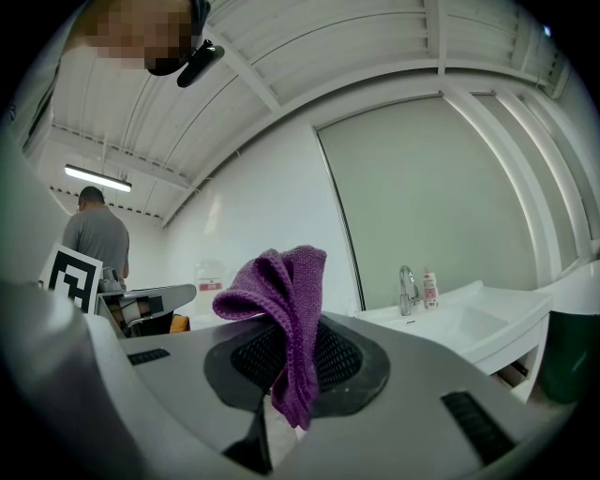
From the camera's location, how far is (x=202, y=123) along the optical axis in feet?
3.86

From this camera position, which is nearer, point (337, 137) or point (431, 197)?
point (431, 197)

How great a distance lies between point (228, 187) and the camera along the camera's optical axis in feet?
5.17

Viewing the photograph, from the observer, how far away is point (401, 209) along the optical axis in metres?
0.87

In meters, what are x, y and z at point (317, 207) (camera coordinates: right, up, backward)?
(0.104, 0.240, -0.997)

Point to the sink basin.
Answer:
[468, 318]

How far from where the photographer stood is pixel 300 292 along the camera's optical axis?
0.09m

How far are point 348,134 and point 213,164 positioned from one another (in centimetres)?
176.2

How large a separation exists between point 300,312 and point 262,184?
1401mm

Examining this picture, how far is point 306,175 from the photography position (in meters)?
1.09

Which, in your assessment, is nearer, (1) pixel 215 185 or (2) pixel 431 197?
(2) pixel 431 197

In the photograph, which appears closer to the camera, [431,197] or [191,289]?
[191,289]

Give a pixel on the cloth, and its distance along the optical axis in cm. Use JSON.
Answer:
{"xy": [283, 314], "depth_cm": 8.2}

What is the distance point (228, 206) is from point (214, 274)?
80.5 centimetres

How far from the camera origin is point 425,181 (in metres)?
0.81

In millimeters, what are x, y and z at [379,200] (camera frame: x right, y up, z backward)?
(564, 303, -953)

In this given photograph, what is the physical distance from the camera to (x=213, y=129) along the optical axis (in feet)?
4.28

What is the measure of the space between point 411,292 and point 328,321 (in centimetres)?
87.5

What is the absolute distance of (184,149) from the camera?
1.40 meters
